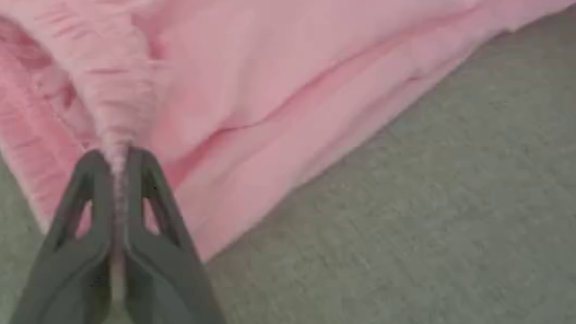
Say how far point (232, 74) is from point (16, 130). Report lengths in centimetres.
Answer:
6.7
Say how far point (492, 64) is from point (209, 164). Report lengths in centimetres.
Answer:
14.0
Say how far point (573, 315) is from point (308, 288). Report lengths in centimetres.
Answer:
7.5
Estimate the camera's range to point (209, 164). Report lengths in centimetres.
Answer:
15.3
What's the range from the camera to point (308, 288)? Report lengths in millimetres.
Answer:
146
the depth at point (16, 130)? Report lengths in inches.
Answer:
5.2
